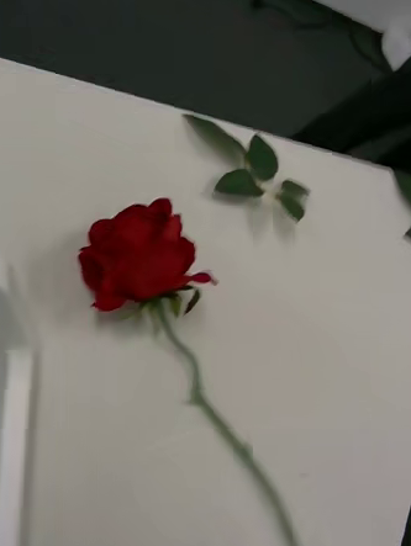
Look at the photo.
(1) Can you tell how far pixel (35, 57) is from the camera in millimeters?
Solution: 1311
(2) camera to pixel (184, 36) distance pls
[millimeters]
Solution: 1642
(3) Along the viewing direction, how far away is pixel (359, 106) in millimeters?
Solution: 1071
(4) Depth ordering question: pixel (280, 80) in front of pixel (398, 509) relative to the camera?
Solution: no
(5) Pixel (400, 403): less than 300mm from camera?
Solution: no
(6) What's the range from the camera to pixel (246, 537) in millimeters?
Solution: 344
